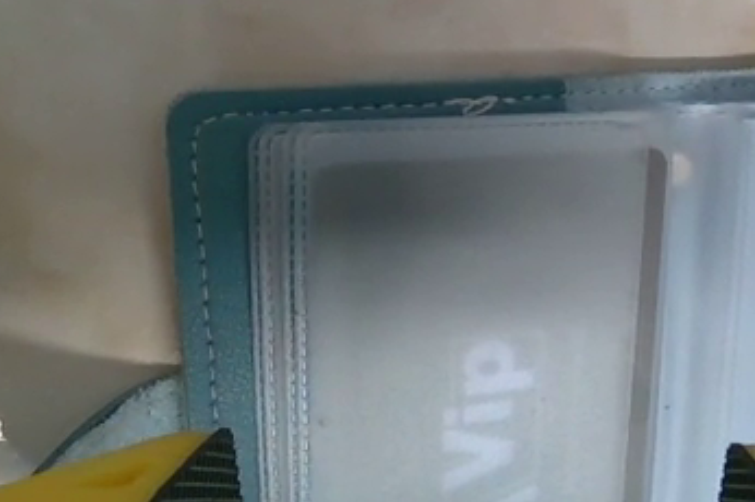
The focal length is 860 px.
Does the card holder at (524, 319) have to move left or right to be centred horizontally in the picture? Answer: left
Is the grey credit card located at a straight-line distance greater than 80 mm from the gripper's fingertips? Reply YES or NO. Answer: NO
